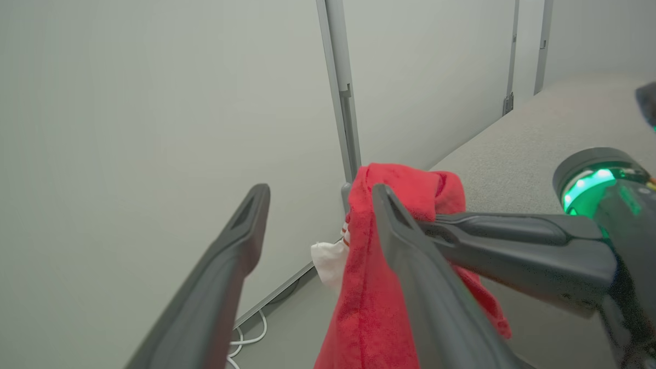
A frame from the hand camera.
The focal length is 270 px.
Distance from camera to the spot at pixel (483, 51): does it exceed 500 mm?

yes

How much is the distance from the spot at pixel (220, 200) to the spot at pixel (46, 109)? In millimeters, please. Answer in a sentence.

The segment joining the spot at pixel (220, 200) and the spot at pixel (46, 109) has a length of 290 mm.

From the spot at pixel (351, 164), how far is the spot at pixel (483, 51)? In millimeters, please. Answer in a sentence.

In the real scene, the spot at pixel (351, 164) and the spot at pixel (483, 51) are separated by 836 mm, point to point.

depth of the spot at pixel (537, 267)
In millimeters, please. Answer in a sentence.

The estimated depth of the spot at pixel (537, 267) from the camera is 102 mm.

